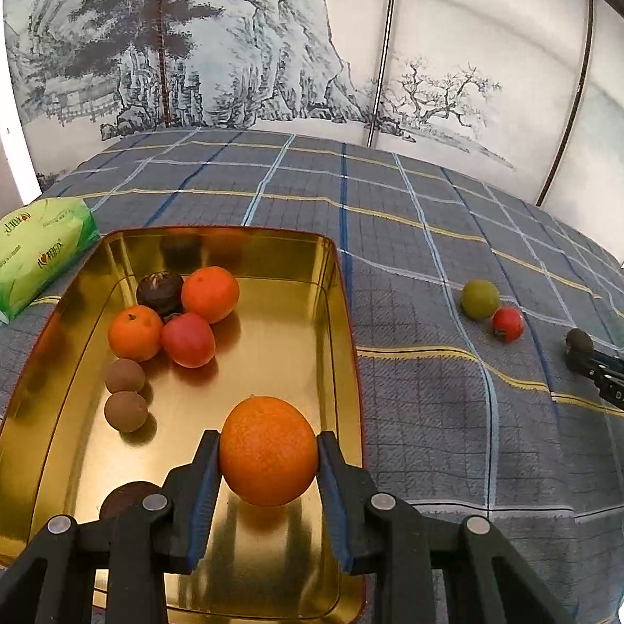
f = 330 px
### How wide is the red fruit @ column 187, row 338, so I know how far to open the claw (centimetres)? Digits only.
3

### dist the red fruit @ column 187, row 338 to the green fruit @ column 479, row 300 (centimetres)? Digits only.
24

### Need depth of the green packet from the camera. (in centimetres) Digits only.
23

